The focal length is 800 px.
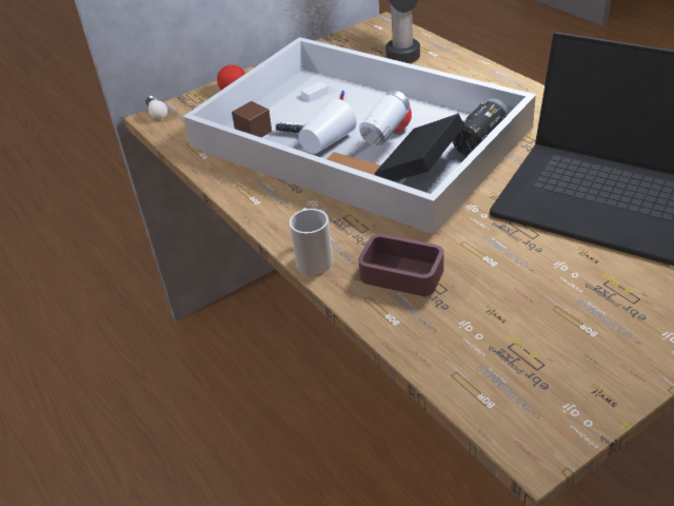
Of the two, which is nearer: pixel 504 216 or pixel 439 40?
pixel 504 216

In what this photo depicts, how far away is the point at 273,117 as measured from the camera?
1.77 metres

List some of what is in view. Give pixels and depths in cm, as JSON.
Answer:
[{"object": "tray", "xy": [401, 265], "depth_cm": 136.6}, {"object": "block", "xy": [252, 119], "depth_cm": 161.1}, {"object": "mug", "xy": [311, 245], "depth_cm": 132.9}, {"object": "cup", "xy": [328, 125], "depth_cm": 160.7}]

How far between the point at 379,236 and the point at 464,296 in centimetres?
18.1

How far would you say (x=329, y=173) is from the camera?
1.50 m

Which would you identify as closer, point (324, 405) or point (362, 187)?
point (362, 187)

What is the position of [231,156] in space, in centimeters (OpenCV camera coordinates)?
(-21.8, -19.8, 164.9)

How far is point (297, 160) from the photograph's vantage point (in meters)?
1.53

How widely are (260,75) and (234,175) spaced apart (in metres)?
0.31

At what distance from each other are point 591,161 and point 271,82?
743 millimetres

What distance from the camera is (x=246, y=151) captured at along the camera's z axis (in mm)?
1607

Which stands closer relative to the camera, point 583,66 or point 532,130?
point 583,66

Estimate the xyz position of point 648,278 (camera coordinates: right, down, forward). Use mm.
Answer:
(499, 41, 1295)

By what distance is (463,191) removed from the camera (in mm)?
1471

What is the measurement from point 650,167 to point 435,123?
1.327ft

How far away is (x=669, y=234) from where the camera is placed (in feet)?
4.44

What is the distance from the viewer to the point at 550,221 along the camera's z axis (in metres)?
1.41

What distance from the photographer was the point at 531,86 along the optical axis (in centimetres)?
178.0
